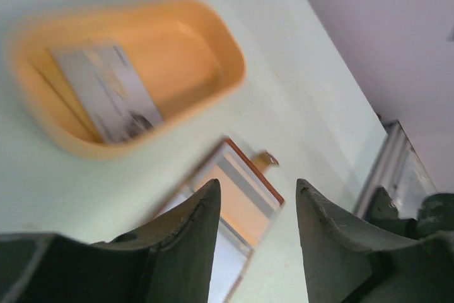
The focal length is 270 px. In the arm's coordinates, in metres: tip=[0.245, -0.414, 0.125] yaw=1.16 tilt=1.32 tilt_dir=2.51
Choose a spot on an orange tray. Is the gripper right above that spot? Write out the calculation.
Orange tray: pixel (173, 35)
Going straight down, the gripper lands at: (167, 211)
Error right in the picture: about -0.018 m (measured in the arm's xy plane; from this camera angle, the point appears right of the landing spot)
Error up in the picture: about 0.184 m
Picture right, in the arm's axes = (cos(yaw), sin(yaw)) = (cos(1.16), sin(1.16)) = (0.399, 0.917)
Picture up, in the arm's axes = (-sin(yaw), cos(yaw)) = (-0.917, 0.399)
Move = error right * picture right + error up * picture up = -0.018 * (0.399, 0.917) + 0.184 * (-0.917, 0.399) = (-0.176, 0.057) m
New position = tip + move = (0.245, -0.414) + (-0.176, 0.057) = (0.069, -0.357) m
Distance to move = sqrt((-0.176)^2 + 0.057^2) = 0.185 m
Lined up (within 0.02 m)? 0.185 >= 0.02, so no
